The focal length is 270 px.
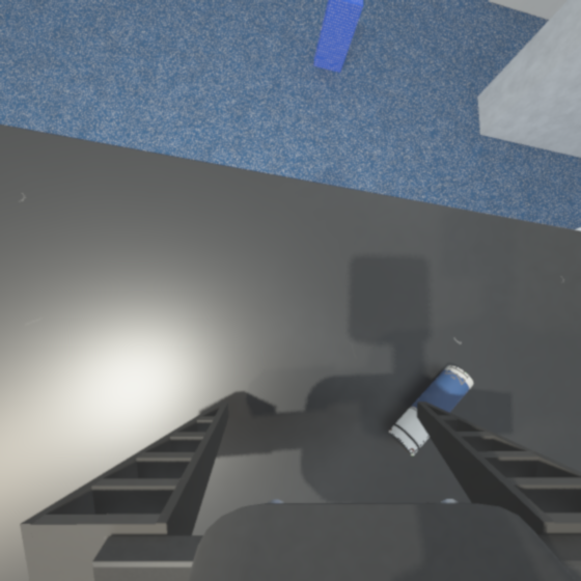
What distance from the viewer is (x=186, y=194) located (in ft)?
0.49

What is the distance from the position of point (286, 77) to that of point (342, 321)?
1.59 meters

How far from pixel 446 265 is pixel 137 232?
181 mm

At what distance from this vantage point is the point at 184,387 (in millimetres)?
130

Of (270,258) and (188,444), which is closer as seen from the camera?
(188,444)

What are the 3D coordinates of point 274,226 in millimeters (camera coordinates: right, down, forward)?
(-9, -37, 155)

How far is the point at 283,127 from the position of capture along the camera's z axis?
1265 mm

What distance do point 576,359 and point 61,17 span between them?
2013 millimetres

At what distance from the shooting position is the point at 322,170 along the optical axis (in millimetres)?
1251

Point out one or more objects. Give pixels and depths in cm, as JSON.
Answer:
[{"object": "battery", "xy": [438, 395], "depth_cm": 13.7}]

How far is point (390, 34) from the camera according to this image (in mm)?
1498

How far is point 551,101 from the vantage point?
1240 mm

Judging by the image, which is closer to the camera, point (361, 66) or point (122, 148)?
point (122, 148)

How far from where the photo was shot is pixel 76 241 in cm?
13.6

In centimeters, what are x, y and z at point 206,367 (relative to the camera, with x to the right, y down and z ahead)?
(-4.2, 3.8, 13.4)

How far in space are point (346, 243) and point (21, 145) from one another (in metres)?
0.18

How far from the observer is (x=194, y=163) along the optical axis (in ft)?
0.51

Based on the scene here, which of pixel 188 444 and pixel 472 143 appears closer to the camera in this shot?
pixel 188 444
